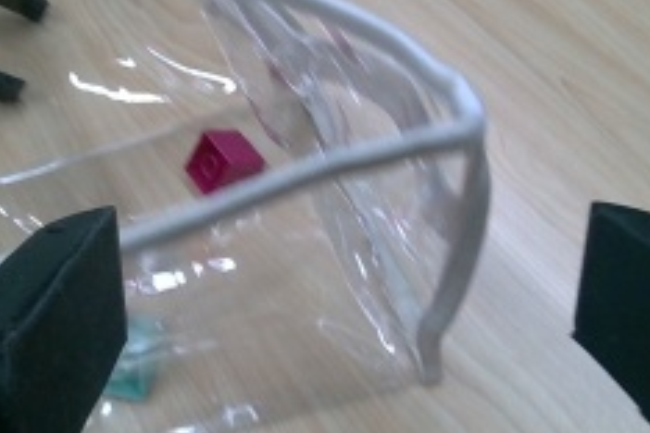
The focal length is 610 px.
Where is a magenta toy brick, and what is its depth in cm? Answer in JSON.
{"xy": [223, 162], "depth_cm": 36.1}
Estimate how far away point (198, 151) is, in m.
0.368
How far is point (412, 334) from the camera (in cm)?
32.2
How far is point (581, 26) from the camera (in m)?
0.419
